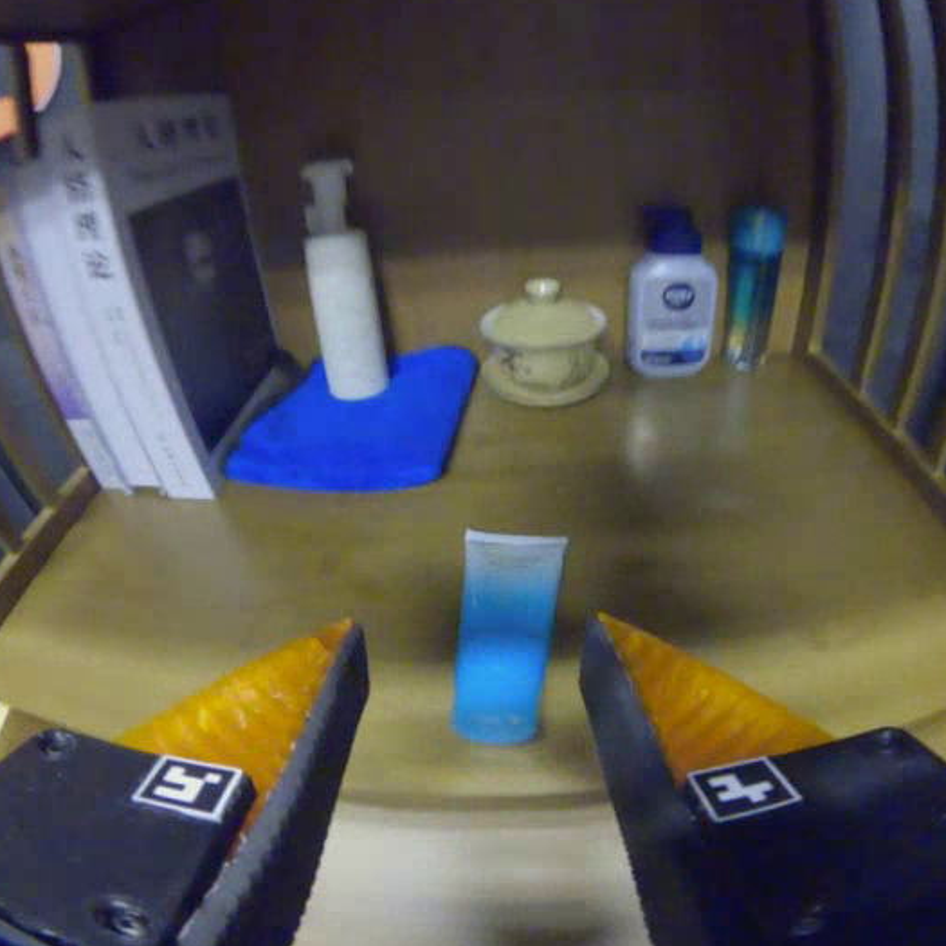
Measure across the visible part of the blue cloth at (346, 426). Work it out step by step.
Real span ~ 14.5 cm
Opposite edges: (240, 439), (462, 413)
Span in pixels = sqrt((462 - 240)**2 + (439 - 413)**2) = 224 px
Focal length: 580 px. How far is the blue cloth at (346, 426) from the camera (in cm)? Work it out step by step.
Depth = focal length * real span / span in pixels = 580 * 14.5 / 224 = 37.5 cm
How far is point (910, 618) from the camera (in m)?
0.197
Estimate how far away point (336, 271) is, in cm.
36.9
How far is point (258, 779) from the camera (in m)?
0.071
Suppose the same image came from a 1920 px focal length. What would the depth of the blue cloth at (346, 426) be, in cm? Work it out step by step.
Depth = focal length * real span / span in pixels = 1920 * 14.5 / 224 = 124.3 cm
